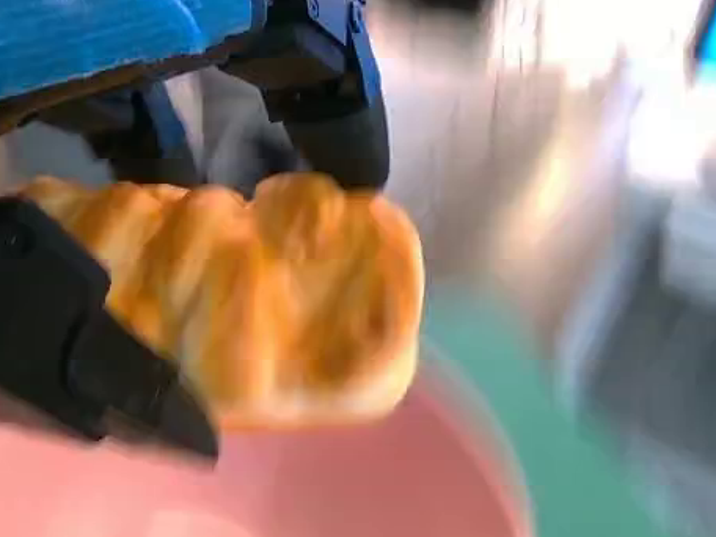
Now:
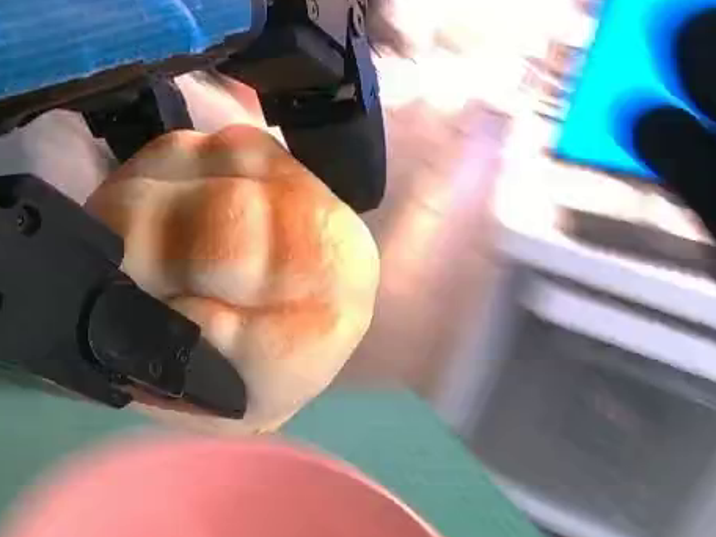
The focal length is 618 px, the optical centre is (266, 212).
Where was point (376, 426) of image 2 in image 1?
[453, 362]
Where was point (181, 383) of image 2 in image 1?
on the gripper
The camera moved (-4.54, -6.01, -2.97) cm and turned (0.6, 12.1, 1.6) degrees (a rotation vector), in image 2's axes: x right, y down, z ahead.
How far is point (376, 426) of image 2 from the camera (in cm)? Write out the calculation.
Same point in image 1: (453, 362)
Lens distortion: small
Without the rotation = (453, 362) rotated by (-0.6, -12.1, -1.6) degrees = (321, 359)
Disparity in y = 359 - 426 = -67 px
Pixels from centre = 359 - 212 = 147 px
Depth = (focal length · move down - pixels from centre · move ahead) / disparity = (618 · (-6.01) - 147 · (-2.97)) / (-67) = (-3714.18 - (-436.59)) / (-67) = -3277.59 / (-67) = 48.9 cm
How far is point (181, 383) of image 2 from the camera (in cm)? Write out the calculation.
Same point in image 1: it moves with the camera, so can't triangulate
Depth ≈ 11.4 cm
